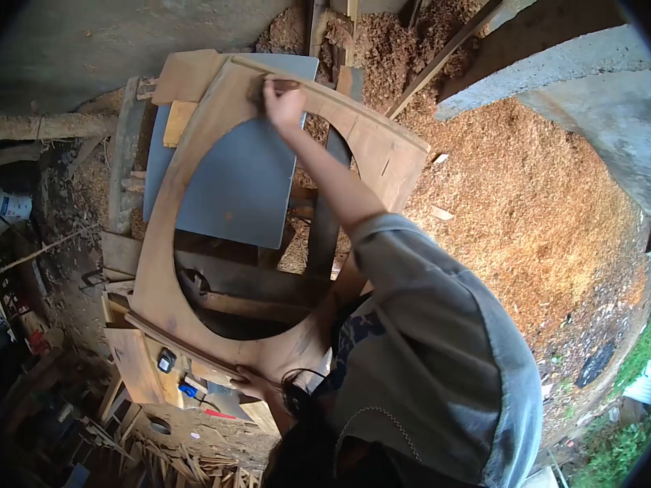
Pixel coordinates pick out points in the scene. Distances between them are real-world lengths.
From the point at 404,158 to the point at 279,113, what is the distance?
29.2 cm

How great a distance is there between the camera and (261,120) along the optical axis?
1.553 ft

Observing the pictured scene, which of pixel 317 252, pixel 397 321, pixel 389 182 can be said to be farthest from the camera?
pixel 317 252

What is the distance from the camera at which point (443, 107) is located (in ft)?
2.310

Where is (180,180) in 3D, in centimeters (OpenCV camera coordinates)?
(-31.3, -13.9, 45.9)

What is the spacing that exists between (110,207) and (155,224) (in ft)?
0.979

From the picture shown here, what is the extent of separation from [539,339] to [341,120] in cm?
230.8

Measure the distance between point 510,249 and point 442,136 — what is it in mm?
833

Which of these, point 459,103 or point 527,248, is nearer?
point 459,103

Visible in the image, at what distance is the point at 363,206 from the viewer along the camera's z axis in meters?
0.326

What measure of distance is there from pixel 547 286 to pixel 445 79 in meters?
1.701

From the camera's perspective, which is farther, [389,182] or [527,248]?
[527,248]

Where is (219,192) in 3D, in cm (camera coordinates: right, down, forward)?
(-23.3, -11.3, 50.4)

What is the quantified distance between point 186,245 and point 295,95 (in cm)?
52.3

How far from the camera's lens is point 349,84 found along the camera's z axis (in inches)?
18.91

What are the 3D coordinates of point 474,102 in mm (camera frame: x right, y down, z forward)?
(451, -428, 562)

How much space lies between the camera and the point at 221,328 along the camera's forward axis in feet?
1.749

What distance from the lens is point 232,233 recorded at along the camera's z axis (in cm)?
54.5

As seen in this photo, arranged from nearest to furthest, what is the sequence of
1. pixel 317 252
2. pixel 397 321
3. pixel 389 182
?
pixel 397 321 → pixel 389 182 → pixel 317 252

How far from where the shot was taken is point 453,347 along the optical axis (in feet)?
0.500

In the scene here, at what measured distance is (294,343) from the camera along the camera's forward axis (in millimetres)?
554

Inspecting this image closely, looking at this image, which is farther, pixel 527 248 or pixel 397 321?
pixel 527 248

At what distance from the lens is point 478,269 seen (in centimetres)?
125.9
